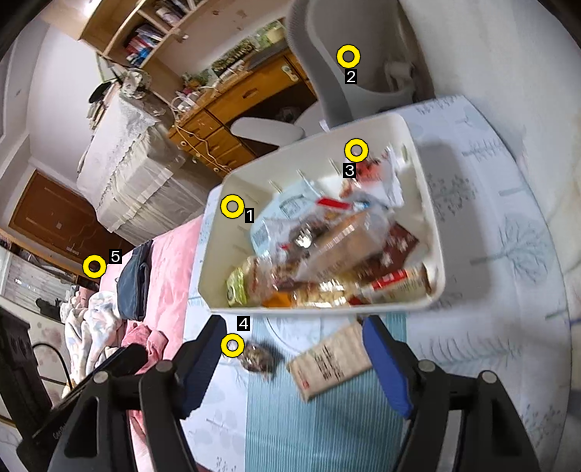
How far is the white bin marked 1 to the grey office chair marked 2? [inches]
14.6

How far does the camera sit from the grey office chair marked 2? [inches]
13.6

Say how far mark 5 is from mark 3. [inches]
130.6

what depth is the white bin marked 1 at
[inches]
16.4

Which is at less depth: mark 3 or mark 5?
mark 3

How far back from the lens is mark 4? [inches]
14.4

